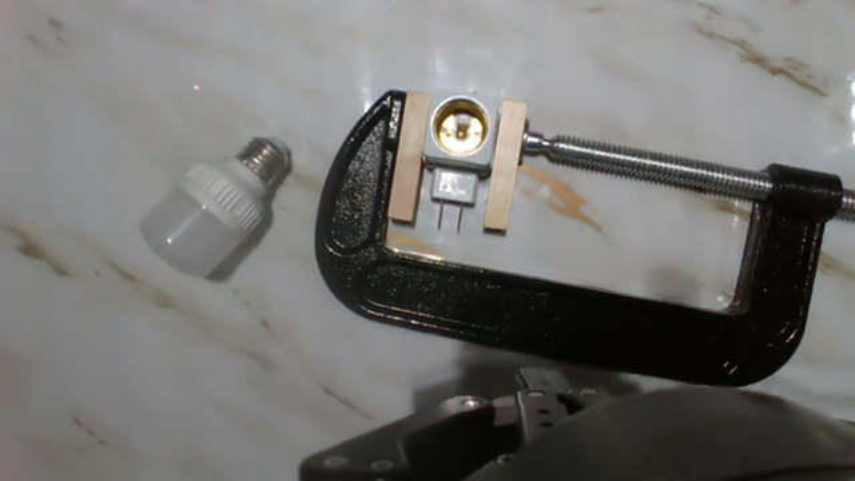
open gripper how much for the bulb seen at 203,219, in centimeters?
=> Around 4.6 centimeters.
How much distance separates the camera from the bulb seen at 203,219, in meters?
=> Around 0.333 meters.
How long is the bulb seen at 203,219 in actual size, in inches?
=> Around 3.8 inches.
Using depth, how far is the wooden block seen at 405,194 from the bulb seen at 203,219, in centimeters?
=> Around 11.3 centimeters.
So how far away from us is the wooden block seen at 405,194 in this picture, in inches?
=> Around 14.0 inches.
